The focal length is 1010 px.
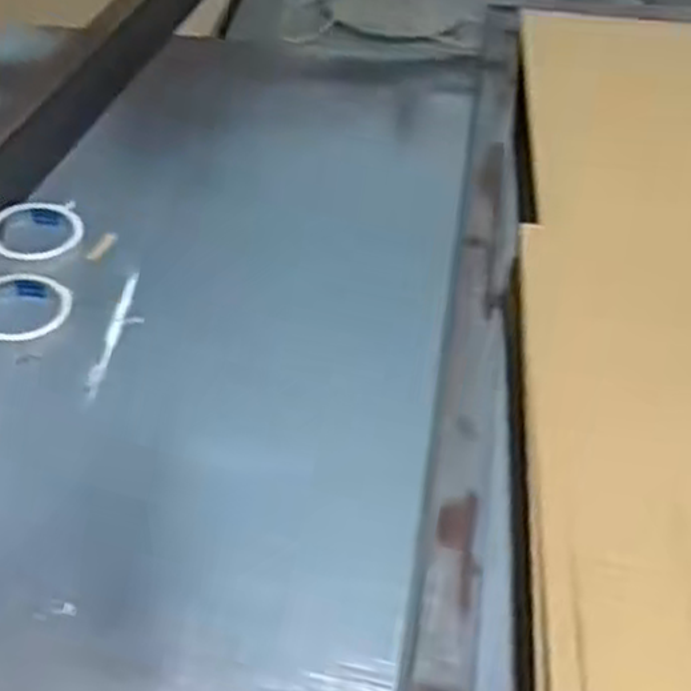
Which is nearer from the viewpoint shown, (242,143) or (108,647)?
(108,647)

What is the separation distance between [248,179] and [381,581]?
0.560 meters

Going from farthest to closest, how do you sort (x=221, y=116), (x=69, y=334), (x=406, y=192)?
(x=221, y=116) > (x=406, y=192) > (x=69, y=334)

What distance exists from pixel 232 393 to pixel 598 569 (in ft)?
1.175

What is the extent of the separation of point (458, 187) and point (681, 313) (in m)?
0.335

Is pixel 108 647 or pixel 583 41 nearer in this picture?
pixel 108 647

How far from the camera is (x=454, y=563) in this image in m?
0.657

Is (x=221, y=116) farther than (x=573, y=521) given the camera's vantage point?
Yes

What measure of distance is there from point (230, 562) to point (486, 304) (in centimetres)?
30.6

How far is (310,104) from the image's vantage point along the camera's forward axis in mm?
1246

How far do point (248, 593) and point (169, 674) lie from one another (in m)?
0.090

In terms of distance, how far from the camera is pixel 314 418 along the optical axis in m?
0.866

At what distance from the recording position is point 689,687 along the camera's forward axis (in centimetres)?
61.1

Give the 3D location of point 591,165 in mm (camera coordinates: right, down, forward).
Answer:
(228, -165, 1008)

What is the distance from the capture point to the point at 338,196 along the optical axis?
1.115 metres

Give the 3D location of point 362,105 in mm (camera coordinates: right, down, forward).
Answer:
(17, -279, 1241)

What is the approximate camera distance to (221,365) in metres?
0.906

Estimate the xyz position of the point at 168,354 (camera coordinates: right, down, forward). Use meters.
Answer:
(-0.160, 0.008, 0.906)

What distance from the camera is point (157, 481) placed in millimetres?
799

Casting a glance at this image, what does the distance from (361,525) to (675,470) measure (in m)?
0.227

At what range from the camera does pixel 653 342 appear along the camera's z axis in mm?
802

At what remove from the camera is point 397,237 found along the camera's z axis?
3.446 ft

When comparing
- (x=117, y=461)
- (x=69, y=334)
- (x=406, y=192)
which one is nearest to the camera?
(x=117, y=461)
